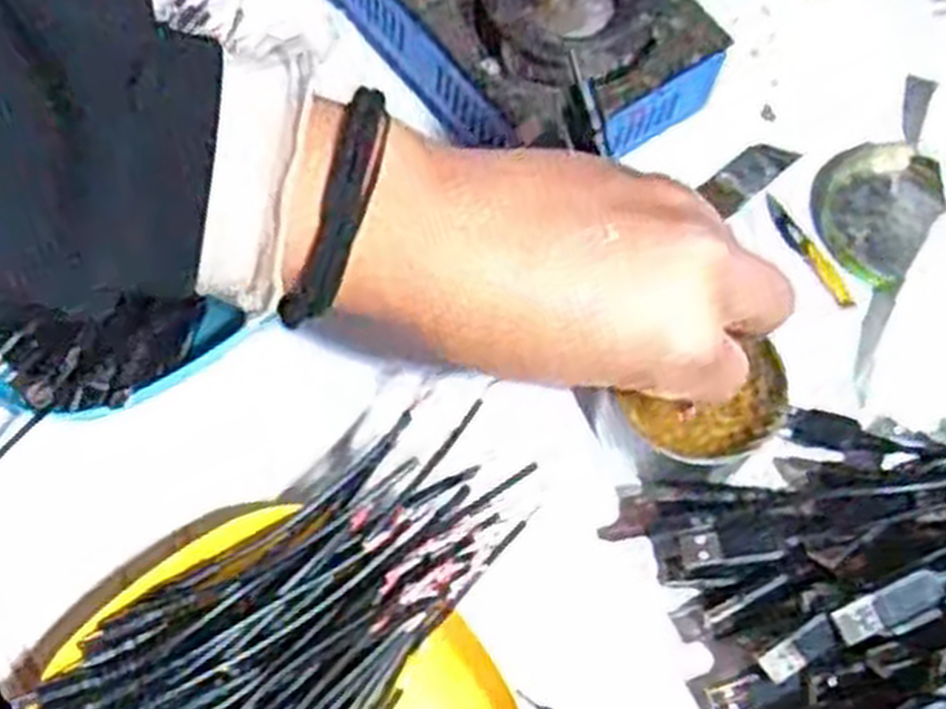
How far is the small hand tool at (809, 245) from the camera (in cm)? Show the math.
Opposite edges: (766, 201), (854, 306)
Real size across the view ≈ 5.5 cm
Size in the image = √((854 - 766)² + (306 - 201)²) = 137 px
Focal length ≈ 1150 px
Depth = focal length × real size / size in the image = 1150 × 5.5 / 137 = 46.2 cm
